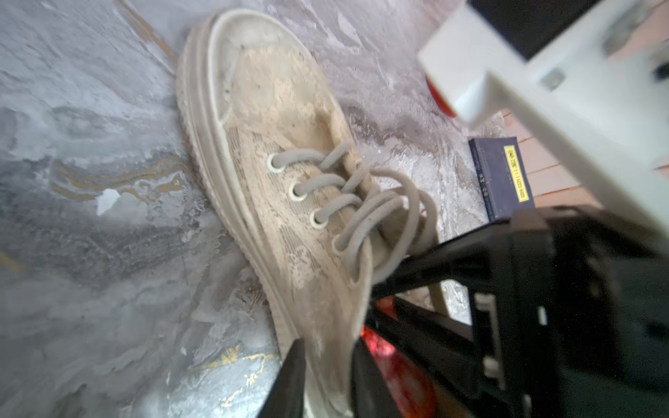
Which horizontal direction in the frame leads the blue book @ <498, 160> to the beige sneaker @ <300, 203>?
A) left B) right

A)

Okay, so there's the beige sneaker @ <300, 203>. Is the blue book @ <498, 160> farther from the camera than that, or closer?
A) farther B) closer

A)

